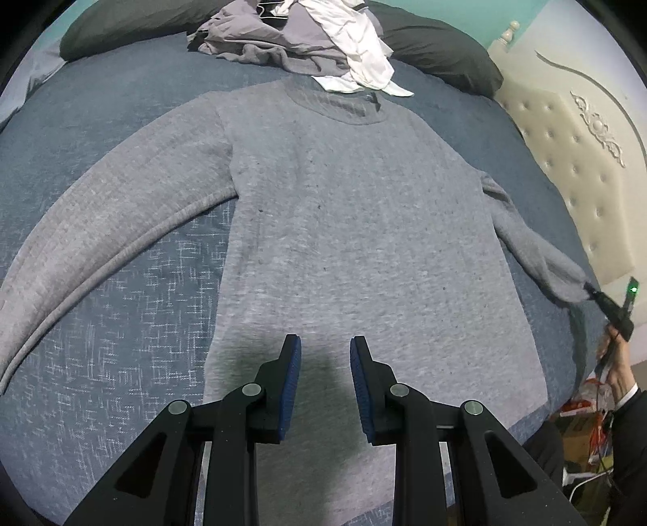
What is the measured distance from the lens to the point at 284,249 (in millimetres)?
234

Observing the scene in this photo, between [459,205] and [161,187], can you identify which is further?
[459,205]

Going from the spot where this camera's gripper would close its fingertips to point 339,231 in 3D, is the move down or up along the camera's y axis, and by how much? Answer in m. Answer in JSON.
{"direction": "up", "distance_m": 0.081}

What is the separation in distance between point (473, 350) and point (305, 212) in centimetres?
25.8

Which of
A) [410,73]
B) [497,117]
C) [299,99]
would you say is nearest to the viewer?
[299,99]

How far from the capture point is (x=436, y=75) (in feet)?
2.255

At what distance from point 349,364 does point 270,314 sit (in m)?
0.084

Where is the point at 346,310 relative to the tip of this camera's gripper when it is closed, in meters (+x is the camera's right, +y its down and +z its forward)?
(0.020, -0.001, 0.102)

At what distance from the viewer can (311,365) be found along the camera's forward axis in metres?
0.204

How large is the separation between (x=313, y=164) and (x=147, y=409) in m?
0.314

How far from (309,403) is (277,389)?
0.421 ft

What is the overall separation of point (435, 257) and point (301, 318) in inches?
7.40

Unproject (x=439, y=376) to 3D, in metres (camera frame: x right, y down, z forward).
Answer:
(0.124, 0.109, 0.235)

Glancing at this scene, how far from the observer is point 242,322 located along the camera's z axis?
0.202 meters

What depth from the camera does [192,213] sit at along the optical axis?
220 millimetres

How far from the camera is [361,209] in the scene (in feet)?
0.929

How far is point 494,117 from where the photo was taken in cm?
71.9

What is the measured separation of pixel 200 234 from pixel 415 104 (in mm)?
598

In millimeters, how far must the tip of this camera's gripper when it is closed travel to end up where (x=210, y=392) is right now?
114

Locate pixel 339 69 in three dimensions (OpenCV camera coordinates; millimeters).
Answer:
(32, -480, 435)

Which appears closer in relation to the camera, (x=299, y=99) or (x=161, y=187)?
(x=161, y=187)

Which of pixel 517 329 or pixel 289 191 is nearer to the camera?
pixel 289 191

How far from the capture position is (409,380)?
0.224 m

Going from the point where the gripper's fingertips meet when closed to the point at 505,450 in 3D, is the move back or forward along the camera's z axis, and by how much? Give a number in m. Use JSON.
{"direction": "back", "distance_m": 0.085}

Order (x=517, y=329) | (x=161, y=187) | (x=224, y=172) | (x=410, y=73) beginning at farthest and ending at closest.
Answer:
1. (x=410, y=73)
2. (x=517, y=329)
3. (x=224, y=172)
4. (x=161, y=187)

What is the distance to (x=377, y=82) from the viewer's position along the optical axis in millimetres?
469

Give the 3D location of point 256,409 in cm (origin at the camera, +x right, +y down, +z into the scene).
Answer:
(-2.3, 4.5, 7.2)
